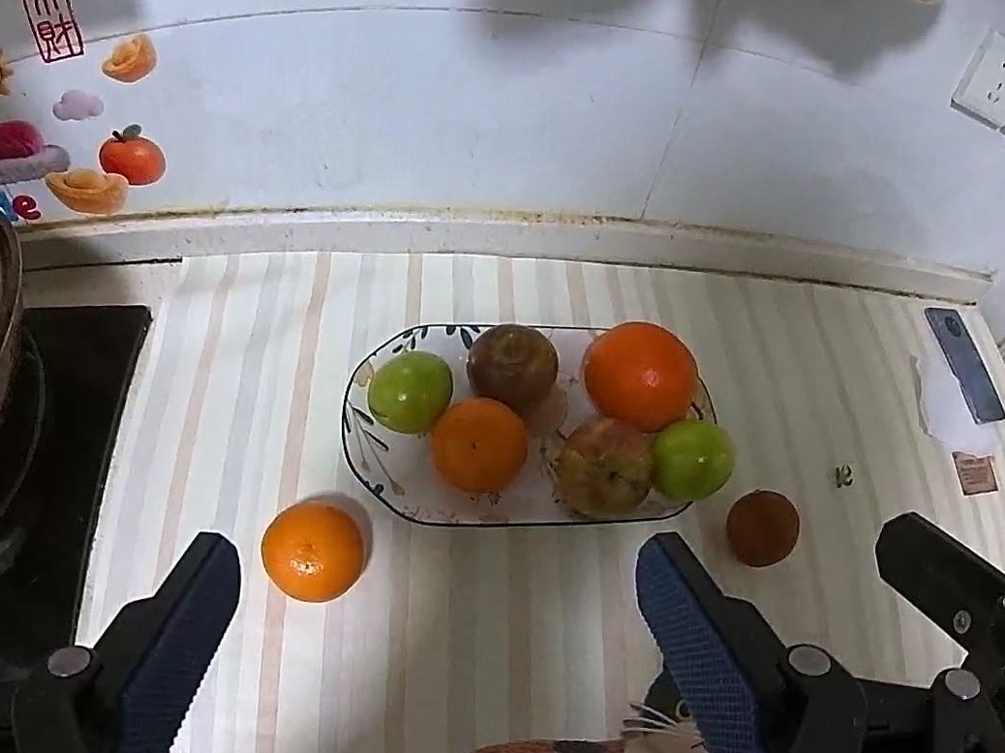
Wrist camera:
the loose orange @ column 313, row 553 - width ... 6.9 cm.
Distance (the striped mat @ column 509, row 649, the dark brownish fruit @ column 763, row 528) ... 19.2 cm.
